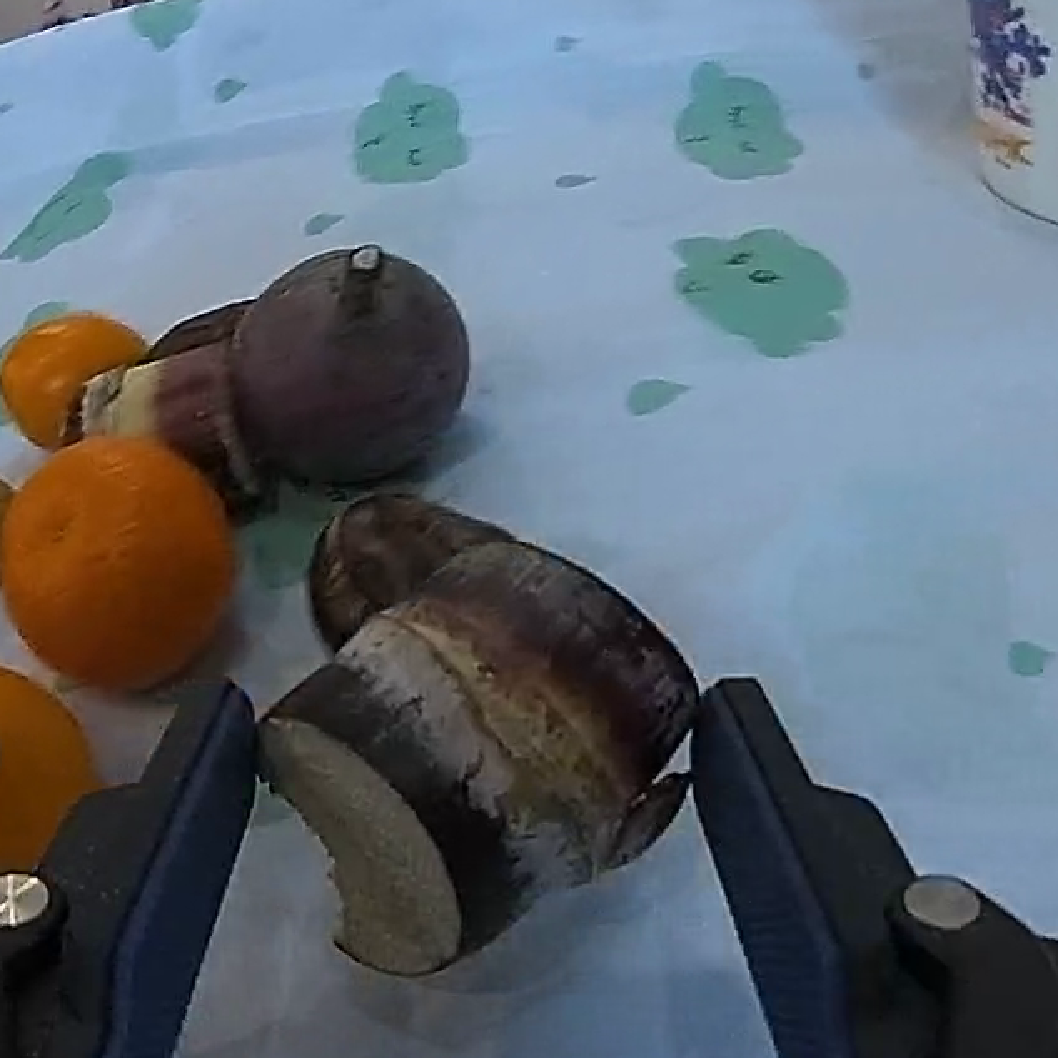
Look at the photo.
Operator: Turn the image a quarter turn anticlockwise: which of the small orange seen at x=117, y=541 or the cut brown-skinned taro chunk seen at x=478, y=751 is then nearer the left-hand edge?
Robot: The small orange.
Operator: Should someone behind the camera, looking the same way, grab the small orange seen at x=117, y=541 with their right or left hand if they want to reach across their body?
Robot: Right.
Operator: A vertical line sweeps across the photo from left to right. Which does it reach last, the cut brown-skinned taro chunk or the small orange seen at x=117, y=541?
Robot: The cut brown-skinned taro chunk.
